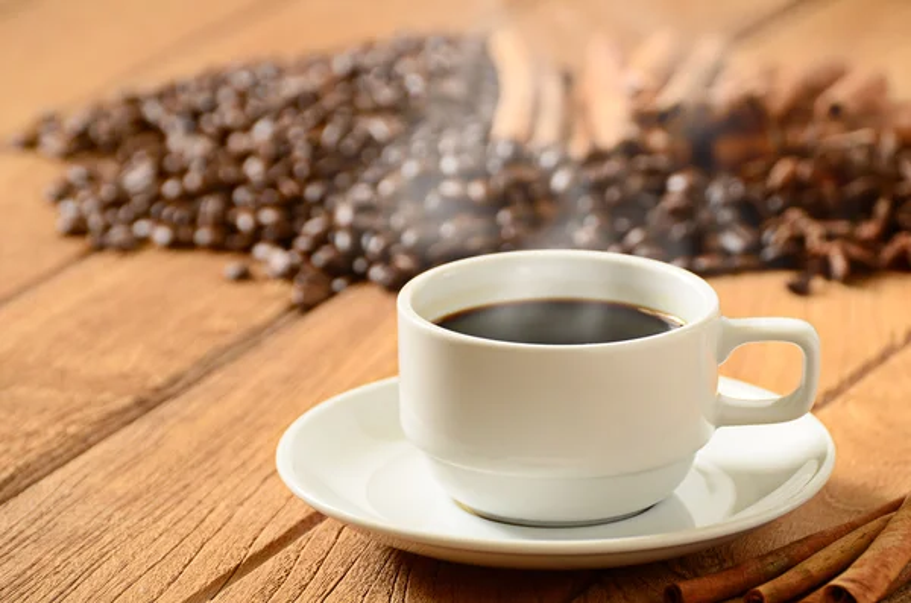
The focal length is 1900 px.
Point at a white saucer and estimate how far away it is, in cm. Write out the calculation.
Location: (431, 524)
Endpoints: (286, 483), (810, 497)
Apparent span = sqrt((810 - 286)^2 + (497 - 483)^2) = 524 px
Physical span ≈ 13.8 cm
Depth = focal length * physical span / apparent span = 1900 * 13.8 / 524 = 50.0 cm
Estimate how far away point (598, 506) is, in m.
0.479
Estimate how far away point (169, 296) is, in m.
0.762
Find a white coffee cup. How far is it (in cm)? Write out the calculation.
Location: (574, 392)
Endpoints: (401, 395), (817, 377)
Apparent span = sqrt((817 - 401)^2 + (395 - 377)^2) = 416 px
Physical span ≈ 10.4 cm
Depth = focal length * physical span / apparent span = 1900 * 10.4 / 416 = 47.5 cm
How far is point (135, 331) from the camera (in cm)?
71.6
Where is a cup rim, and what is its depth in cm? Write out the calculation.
Location: (554, 252)
Endpoints: (397, 301), (715, 295)
Apparent span = sqrt((715 - 397)^2 + (301 - 295)^2) = 318 px
Physical span ≈ 8.3 cm
Depth = focal length * physical span / apparent span = 1900 * 8.3 / 318 = 49.6 cm
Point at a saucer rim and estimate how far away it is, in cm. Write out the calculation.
Location: (548, 546)
Endpoints: (284, 482), (808, 500)
Apparent span = sqrt((808 - 284)^2 + (500 - 482)^2) = 524 px
Physical span ≈ 12.5 cm
Depth = focal length * physical span / apparent span = 1900 * 12.5 / 524 = 45.3 cm
